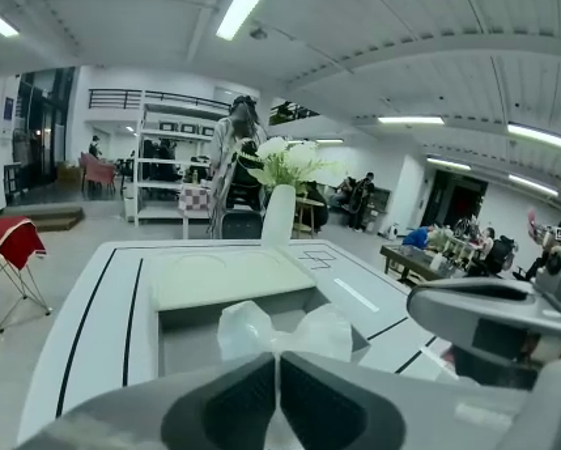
sensor-to-point at (271,202) distance = 0.47 m
more remote of the point at (190,138) and the point at (394,363) = the point at (190,138)
depth offset the point at (434,132) relative to the point at (402,326) = 2.85 m
the point at (311,232) depth = 3.04 m
the point at (357,202) distance to camera = 4.40 m
true distance the point at (190,138) to the point at (357,202) = 3.60 m
